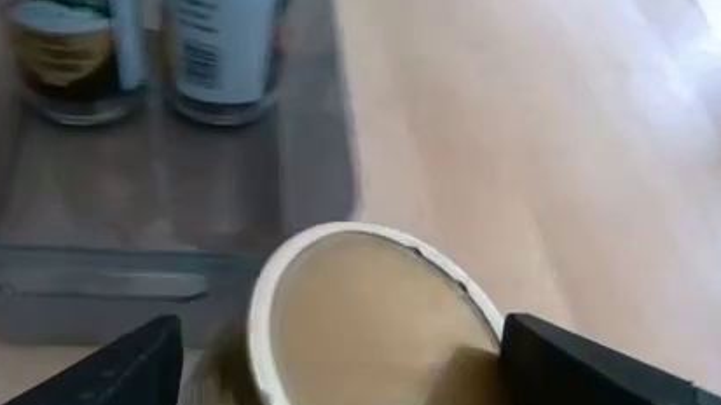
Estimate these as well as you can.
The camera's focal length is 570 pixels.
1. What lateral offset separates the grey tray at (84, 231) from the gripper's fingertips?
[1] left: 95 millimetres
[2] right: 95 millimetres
1
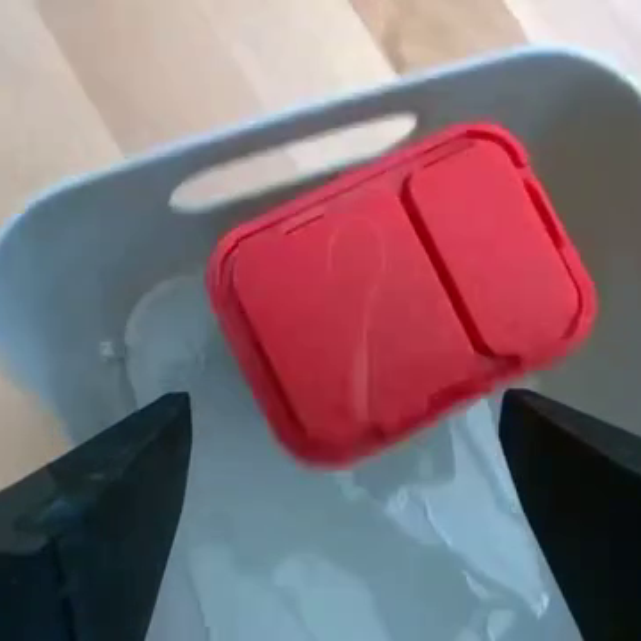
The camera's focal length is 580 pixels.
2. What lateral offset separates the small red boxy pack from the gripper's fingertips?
right: 9 millimetres
